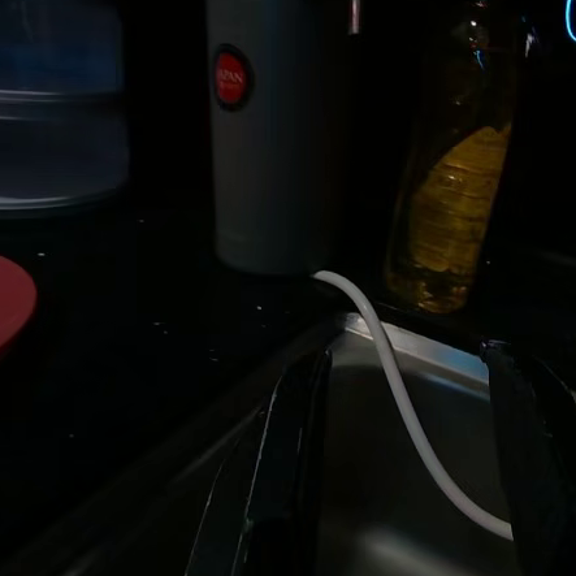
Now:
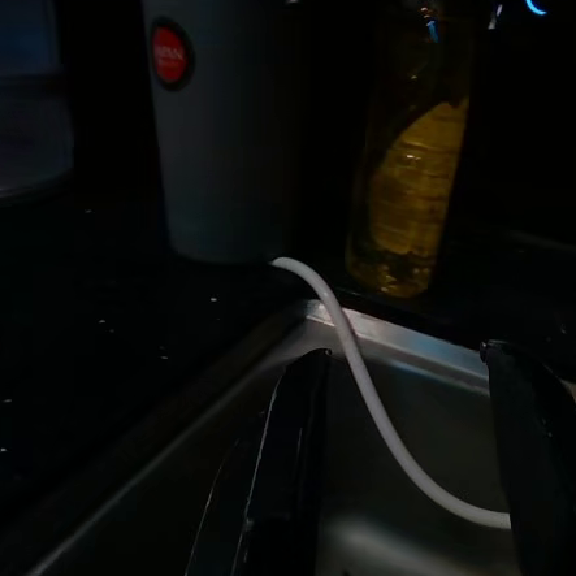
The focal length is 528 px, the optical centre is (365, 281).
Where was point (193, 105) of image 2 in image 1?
[248, 125]
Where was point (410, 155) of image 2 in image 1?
[451, 176]
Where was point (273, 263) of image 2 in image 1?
[315, 276]
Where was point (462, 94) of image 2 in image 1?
[505, 119]
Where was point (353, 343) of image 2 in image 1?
[390, 356]
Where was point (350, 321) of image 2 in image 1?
[388, 335]
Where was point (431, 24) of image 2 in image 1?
[477, 53]
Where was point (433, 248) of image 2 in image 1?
[471, 267]
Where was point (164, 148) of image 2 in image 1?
[218, 164]
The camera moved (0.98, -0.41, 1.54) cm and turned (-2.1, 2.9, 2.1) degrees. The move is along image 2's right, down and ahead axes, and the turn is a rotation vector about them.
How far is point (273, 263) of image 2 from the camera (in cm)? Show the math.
Match in image 1: (315, 276)
Lens distortion: small
Without the rotation = (315, 276) rotated by (2.1, -2.9, -2.1) degrees = (287, 259)
Disparity in x = 287 - 273 = 14 px
Pixels from centre = 287 - 365 = -78 px
Depth = (focal length * move right - pixels from centre * move ahead) / disparity = (528 * 0.98 - (-78) * 1.54) / 14 = (517.44 - (-120.12)) / 14 = 637.56 / 14 = 45.5 cm
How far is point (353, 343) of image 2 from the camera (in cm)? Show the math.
Match in image 1: (390, 356)
Lens distortion: small
Without the rotation = (390, 356) rotated by (2.1, -2.9, -2.1) degrees = (366, 336)
Disparity in x = 366 - 353 = 13 px
Pixels from centre = 366 - 365 = 1 px
Depth = (focal length * move right - pixels from centre * move ahead) / disparity = (528 * 0.98 - 1 * 1.54) / 13 = (517.44 - 1.54) / 13 = 515.9 / 13 = 39.7 cm
